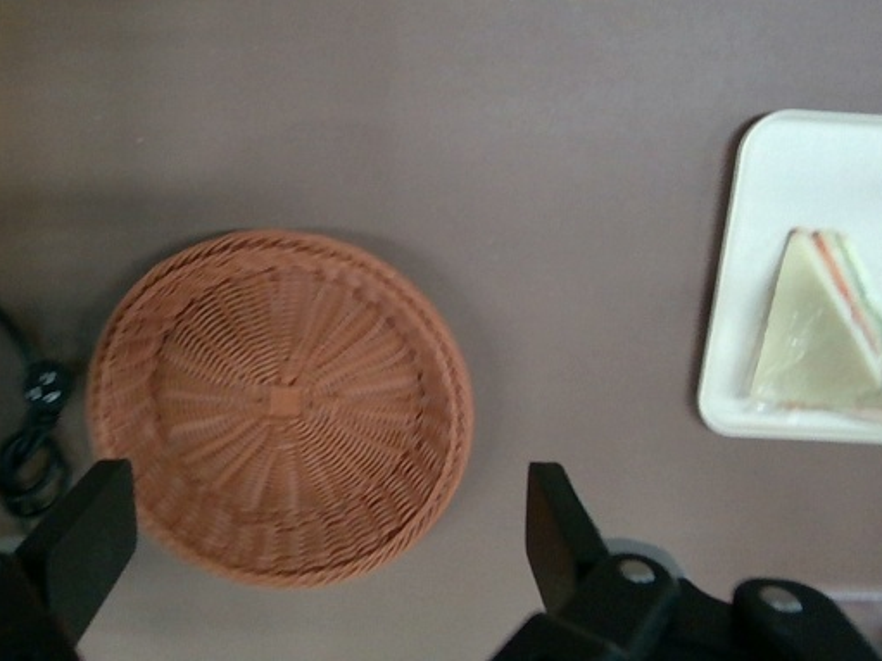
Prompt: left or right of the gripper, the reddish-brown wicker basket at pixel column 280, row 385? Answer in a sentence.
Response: To bring the tool in line with the reddish-brown wicker basket at pixel column 280, row 385, nudge it left.

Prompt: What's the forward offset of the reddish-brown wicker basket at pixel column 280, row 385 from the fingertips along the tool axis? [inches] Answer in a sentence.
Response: The axial distance from the jaws to the reddish-brown wicker basket at pixel column 280, row 385 is 14.4 inches.

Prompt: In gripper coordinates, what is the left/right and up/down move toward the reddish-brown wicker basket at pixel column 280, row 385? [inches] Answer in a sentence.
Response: In the gripper's frame, pointing the fingers straight at the reddish-brown wicker basket at pixel column 280, row 385 calls for a shift of 2.8 inches to the left and 4.5 inches down.

